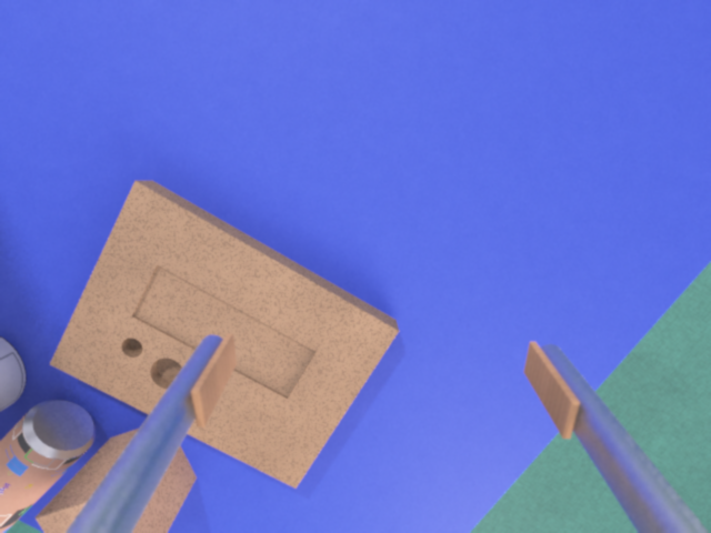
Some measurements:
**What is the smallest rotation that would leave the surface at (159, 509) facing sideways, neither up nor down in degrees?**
0 deg.

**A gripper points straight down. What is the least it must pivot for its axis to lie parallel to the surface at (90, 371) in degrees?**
90 deg.

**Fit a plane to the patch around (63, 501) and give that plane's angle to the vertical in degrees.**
0 deg.

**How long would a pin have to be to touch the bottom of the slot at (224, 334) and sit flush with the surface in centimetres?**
0.3cm.

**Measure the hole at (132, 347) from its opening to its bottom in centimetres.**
1.1cm.

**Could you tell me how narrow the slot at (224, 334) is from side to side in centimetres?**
4.6cm.

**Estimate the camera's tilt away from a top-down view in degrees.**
12 deg.

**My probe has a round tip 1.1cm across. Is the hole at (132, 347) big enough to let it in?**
Yes.

